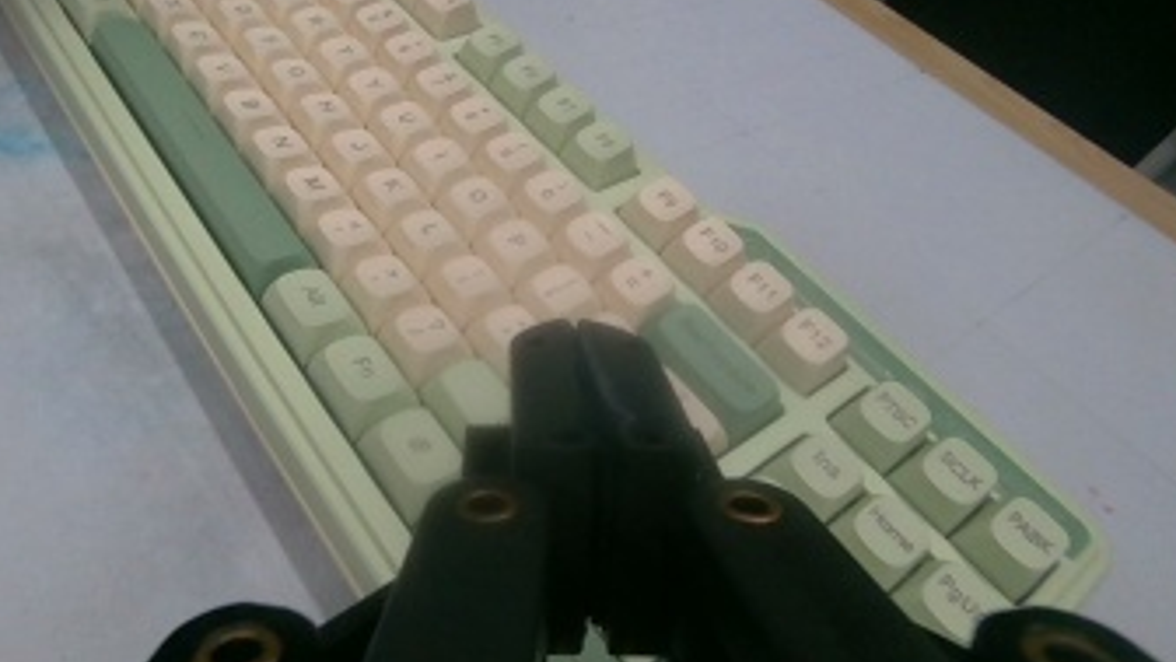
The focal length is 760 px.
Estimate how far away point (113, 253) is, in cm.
21.2
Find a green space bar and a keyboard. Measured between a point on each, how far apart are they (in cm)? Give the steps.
Green space bar: at (260, 243), depth ≈ 18.8 cm
Keyboard: at (393, 197), depth ≈ 20.5 cm
Difference across the image ≈ 3.4 cm
Depth difference = 20.5 - 18.8 = 1.7 cm
Total distance = √(difference across the image² + depth difference²) = √(3.4² + 1.7²) = 3.8 cm
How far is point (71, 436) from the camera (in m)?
0.18
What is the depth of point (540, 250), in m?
0.20
